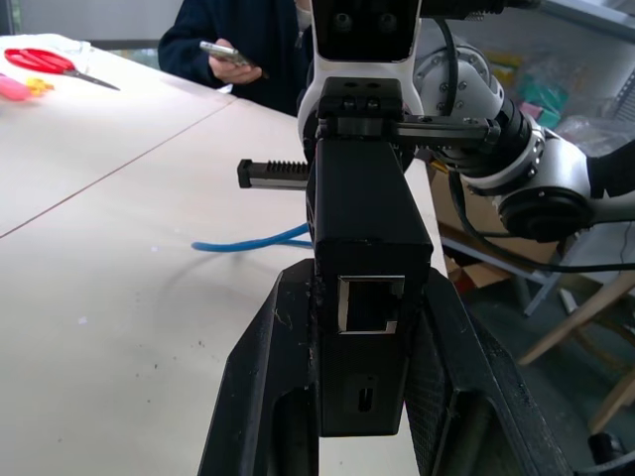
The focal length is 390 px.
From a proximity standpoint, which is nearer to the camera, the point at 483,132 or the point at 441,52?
the point at 483,132

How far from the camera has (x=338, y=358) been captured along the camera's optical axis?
78 millimetres

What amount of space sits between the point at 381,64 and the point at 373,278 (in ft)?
0.392

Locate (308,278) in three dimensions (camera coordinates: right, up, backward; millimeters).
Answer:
(-2, -8, -82)

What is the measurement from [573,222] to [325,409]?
0.283 metres

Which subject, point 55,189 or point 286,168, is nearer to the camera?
point 286,168

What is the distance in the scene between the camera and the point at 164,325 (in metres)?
0.253

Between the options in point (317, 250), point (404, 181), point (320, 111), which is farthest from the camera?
point (320, 111)

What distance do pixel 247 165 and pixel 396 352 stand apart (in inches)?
4.77

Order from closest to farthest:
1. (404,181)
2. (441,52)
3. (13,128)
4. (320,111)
1. (404,181)
2. (320,111)
3. (441,52)
4. (13,128)

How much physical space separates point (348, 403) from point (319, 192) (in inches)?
1.82

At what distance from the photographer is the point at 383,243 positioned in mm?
69

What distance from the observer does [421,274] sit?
71 millimetres

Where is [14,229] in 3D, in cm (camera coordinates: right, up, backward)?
(-22.6, 0.8, -28.7)

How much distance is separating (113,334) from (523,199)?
0.299 meters

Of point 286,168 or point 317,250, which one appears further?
point 286,168

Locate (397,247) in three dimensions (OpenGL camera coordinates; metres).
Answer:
(0.014, -0.001, -0.069)

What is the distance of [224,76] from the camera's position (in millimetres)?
800

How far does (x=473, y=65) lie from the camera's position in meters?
0.248

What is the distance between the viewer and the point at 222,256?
0.330m

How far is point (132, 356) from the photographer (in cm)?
22.7

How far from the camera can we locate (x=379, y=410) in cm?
8.6

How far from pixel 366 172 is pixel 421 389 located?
0.051m
